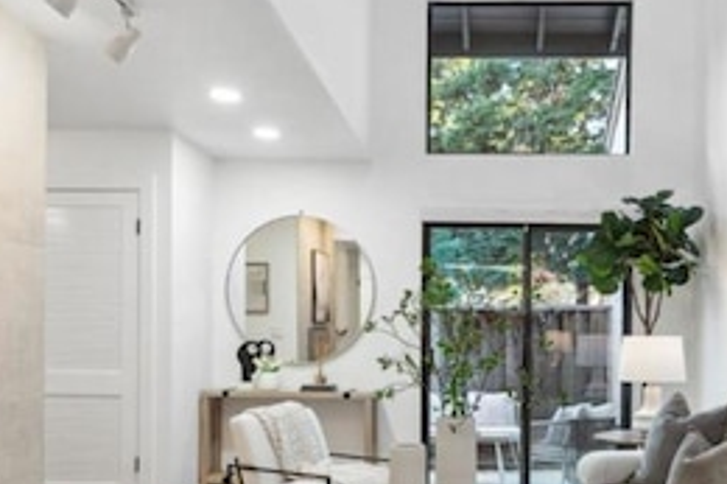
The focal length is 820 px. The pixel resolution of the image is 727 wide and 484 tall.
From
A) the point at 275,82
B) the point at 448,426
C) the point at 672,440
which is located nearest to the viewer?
the point at 448,426

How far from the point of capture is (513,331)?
19.8 ft

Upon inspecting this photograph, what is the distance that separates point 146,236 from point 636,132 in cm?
354

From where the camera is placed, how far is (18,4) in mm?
3703

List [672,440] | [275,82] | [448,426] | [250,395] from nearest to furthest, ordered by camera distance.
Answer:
[448,426] < [672,440] < [275,82] < [250,395]

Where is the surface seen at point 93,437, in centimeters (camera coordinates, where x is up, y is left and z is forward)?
(-130, 174, 551)

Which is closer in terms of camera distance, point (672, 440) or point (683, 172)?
point (672, 440)

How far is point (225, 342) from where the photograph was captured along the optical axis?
20.5ft

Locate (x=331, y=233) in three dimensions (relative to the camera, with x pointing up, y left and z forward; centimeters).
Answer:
(4, 21, 628)

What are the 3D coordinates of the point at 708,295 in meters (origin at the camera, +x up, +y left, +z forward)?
(-0.36, -2.37, 5.35)

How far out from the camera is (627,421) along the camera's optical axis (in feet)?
19.6

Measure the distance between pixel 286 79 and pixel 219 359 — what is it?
8.28 feet

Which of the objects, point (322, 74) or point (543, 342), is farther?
point (543, 342)

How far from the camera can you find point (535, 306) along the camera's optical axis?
6043 millimetres

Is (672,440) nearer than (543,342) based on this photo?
Yes

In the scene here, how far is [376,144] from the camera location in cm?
635

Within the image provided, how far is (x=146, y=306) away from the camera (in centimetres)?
555

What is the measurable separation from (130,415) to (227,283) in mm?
1265

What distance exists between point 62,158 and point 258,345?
178 cm

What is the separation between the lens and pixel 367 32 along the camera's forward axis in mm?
6287

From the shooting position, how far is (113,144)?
5.72 m

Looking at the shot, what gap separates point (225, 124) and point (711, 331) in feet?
11.3

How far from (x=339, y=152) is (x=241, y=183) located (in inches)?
31.1
